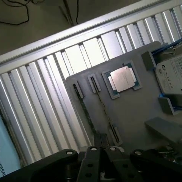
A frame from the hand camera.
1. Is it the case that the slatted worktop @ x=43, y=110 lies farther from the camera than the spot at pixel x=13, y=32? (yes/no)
no
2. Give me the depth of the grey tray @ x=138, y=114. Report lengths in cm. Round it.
about 30 centimeters
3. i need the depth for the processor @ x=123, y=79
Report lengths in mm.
about 289 millimeters
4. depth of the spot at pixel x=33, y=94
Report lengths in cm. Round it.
about 31 centimeters
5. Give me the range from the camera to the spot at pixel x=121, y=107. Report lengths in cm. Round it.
about 30 centimeters
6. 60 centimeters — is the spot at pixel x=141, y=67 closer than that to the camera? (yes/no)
yes
